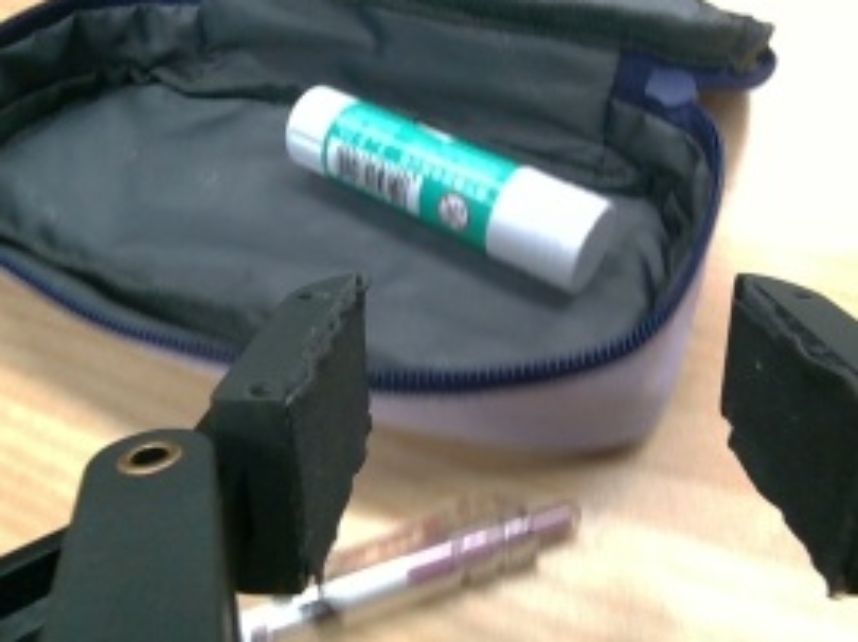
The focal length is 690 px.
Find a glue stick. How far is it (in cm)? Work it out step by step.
Position in the image: (456, 189)
Opposite edges: (433, 226), (466, 143)
Apparent size = √((466 - 433)² + (226 - 143)²) = 89 px
Actual size ≈ 2.4 cm
Depth = focal length · actual size / apparent size = 690 · 2.4 / 89 = 18.6 cm
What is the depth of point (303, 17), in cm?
23.1
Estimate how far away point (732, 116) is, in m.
0.239
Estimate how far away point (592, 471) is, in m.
0.163
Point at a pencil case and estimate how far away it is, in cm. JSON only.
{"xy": [135, 201], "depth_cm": 20.8}
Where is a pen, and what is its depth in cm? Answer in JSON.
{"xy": [433, 554], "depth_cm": 15.1}
